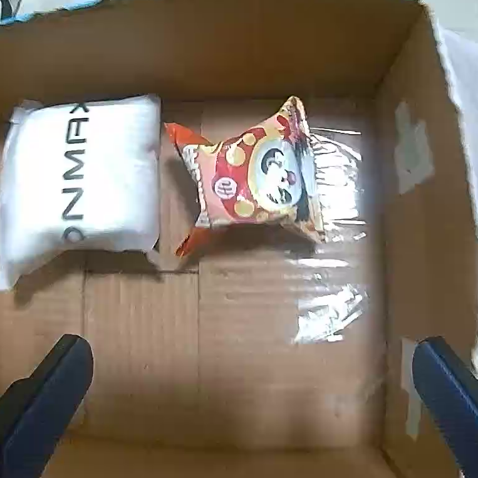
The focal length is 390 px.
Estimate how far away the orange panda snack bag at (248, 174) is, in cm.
21.3
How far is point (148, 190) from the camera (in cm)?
21.0
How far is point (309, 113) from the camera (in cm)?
24.8
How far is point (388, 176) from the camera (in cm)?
21.9
